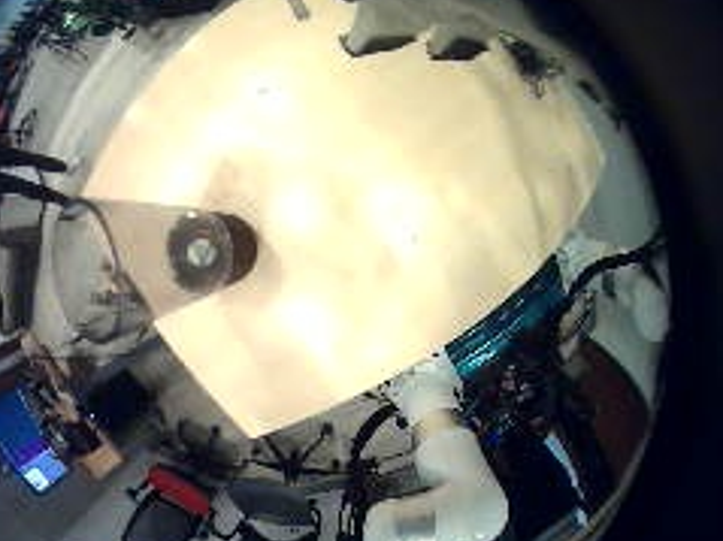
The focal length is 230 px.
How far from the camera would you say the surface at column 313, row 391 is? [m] 0.378 metres
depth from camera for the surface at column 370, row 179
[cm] 34.0 centimetres
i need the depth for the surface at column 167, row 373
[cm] 107.4 centimetres
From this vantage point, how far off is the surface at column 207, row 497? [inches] 29.5 inches
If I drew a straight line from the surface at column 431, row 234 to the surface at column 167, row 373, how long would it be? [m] 1.773 metres
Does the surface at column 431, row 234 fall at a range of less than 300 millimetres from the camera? No
